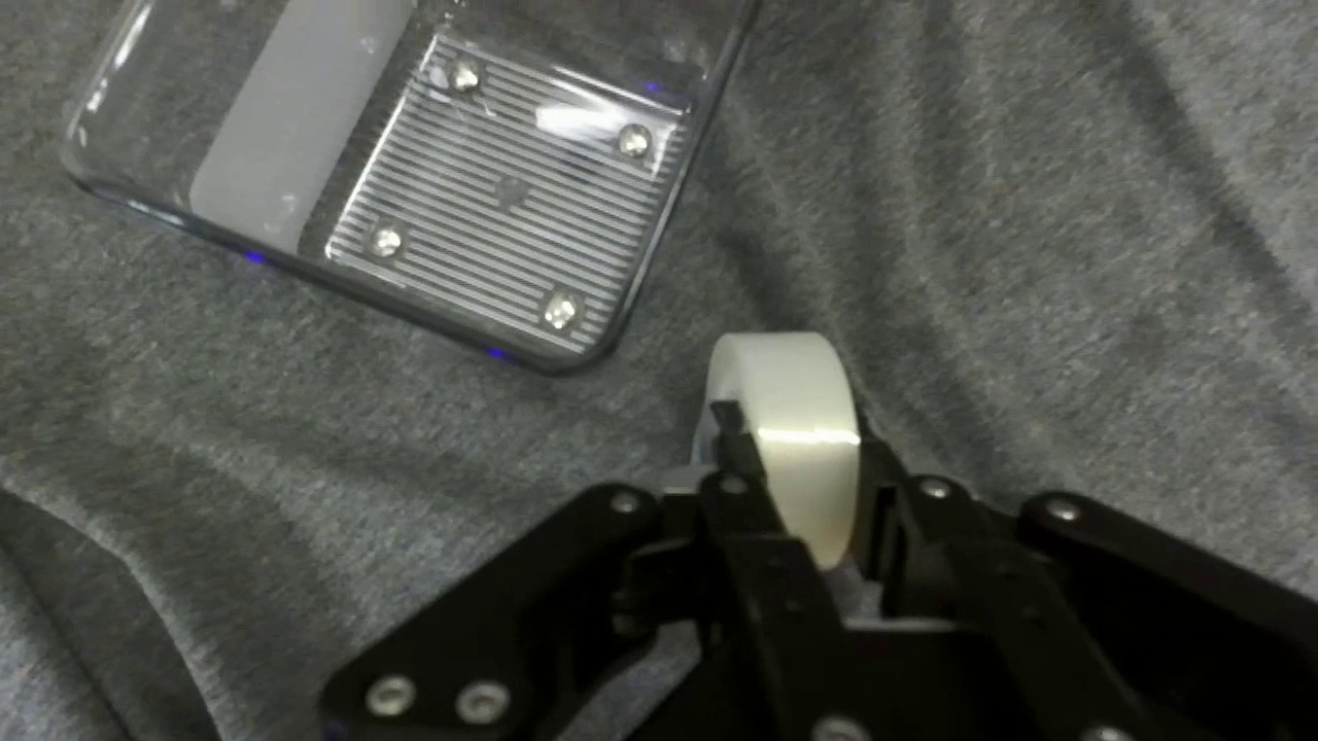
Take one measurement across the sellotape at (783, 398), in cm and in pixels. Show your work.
Physical size ≈ 5.0 cm
Edge pixels: (740, 333), (857, 510)
Apparent size = √((857 - 740)² + (510 - 333)²) = 212 px
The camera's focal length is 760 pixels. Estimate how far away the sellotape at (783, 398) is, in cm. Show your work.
Depth = focal length × physical size / apparent size = 760 × 5.0 / 212 = 17.9 cm
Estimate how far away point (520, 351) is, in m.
0.192
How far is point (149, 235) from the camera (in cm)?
19.3
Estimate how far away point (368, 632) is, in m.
0.176
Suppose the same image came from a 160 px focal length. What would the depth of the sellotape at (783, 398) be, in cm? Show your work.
Depth = focal length × physical size / apparent size = 160 × 5.0 / 212 = 3.8 cm
